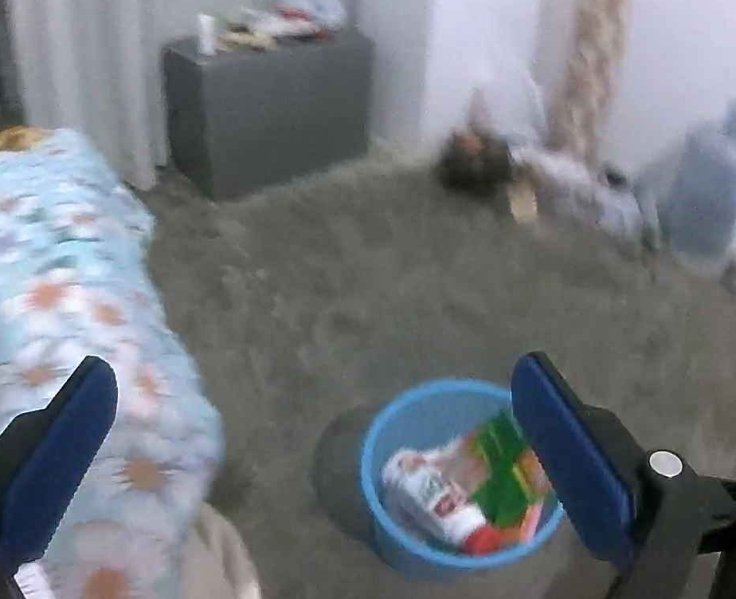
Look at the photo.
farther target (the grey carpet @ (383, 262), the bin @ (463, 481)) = The grey carpet
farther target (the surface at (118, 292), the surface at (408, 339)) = The surface at (408, 339)
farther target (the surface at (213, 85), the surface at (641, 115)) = The surface at (641, 115)
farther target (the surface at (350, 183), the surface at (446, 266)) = The surface at (350, 183)
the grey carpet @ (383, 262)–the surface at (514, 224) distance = 38.5 cm
